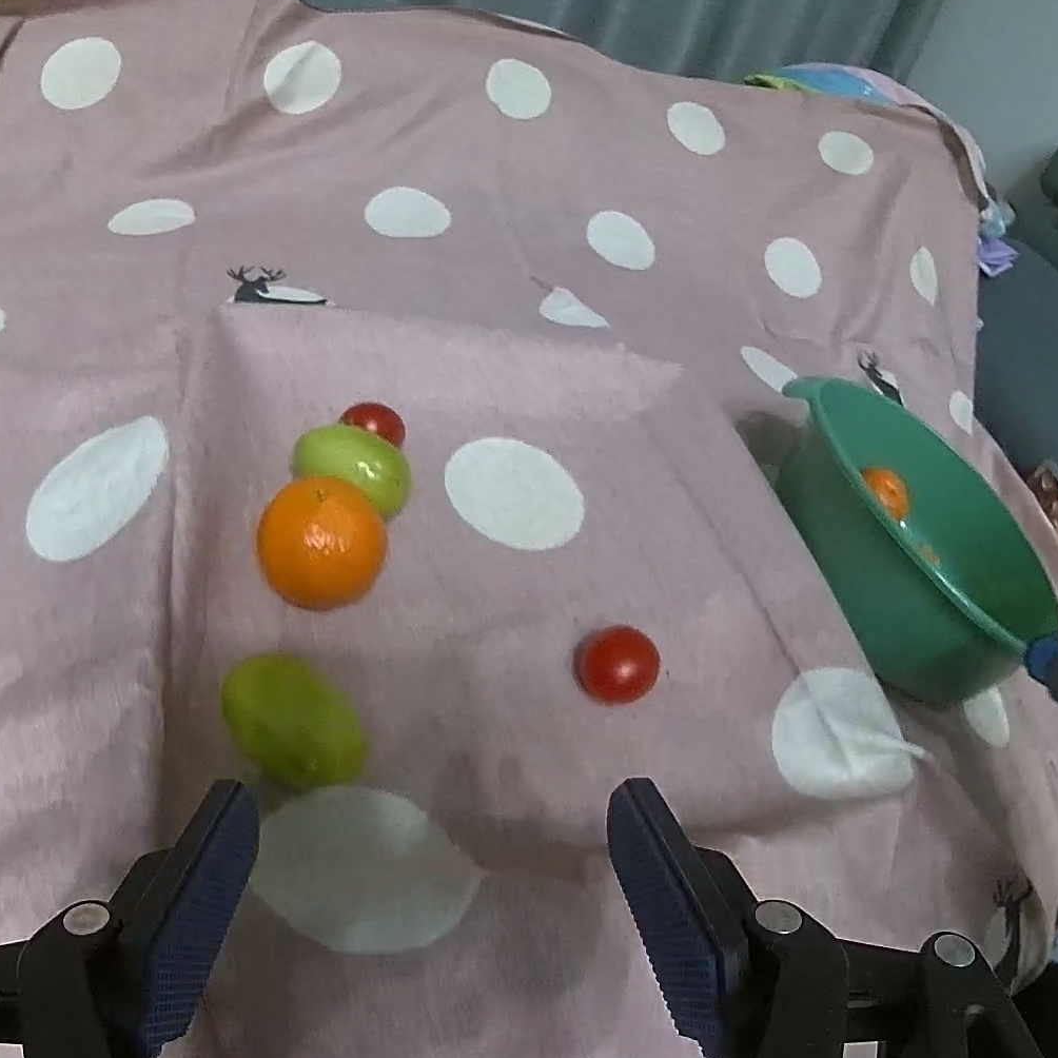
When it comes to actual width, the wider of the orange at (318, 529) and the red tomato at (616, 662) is the orange.
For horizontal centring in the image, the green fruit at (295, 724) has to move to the right.
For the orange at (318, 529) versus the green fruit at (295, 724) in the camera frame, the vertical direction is up.
